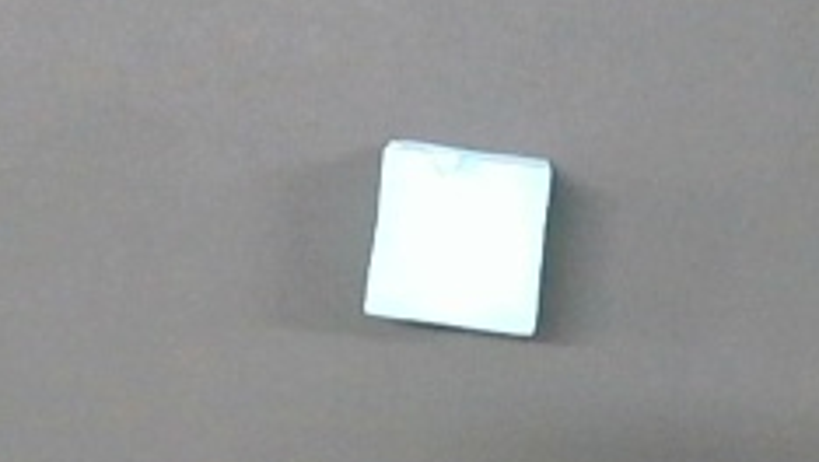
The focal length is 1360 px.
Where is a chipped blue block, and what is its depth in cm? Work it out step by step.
Pixel: (456, 260)
Endpoints: (449, 323), (470, 153)
Apparent span = sqrt((470 - 449)^2 + (323 - 153)^2) = 171 px
Physical span ≈ 6.4 cm
Distance = focal length * physical span / apparent span = 1360 * 6.4 / 171 = 50.9 cm
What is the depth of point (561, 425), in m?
0.550
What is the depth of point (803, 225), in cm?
52.5
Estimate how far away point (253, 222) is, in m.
0.538
